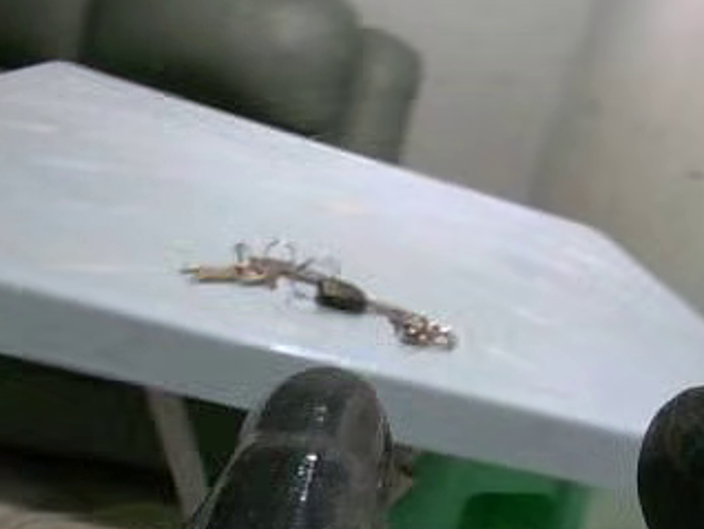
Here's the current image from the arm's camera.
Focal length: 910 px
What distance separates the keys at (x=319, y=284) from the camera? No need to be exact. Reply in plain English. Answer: The picture puts the keys at (x=319, y=284) at a depth of 25 inches.
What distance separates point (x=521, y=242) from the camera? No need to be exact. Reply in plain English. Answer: The picture puts point (x=521, y=242) at a depth of 39 inches.
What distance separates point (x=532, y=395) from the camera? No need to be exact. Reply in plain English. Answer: The picture puts point (x=532, y=395) at a depth of 21 inches.
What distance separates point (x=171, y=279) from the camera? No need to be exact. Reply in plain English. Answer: The picture puts point (x=171, y=279) at a depth of 23 inches.
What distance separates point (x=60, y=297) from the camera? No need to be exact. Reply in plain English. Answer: The picture puts point (x=60, y=297) at a depth of 20 inches.
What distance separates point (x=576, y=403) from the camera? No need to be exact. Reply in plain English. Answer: The picture puts point (x=576, y=403) at a depth of 22 inches.
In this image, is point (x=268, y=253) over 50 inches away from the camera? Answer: no
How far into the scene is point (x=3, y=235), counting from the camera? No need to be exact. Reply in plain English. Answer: The z-distance from the camera to point (x=3, y=235) is 22 inches.
